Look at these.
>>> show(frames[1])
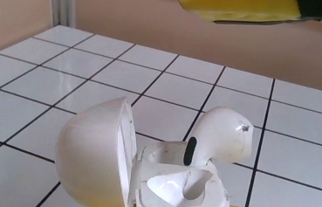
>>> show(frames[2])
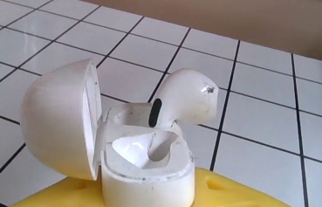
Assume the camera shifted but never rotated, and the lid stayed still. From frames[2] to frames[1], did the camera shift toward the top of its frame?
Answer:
yes
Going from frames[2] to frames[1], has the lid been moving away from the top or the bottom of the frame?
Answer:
the top
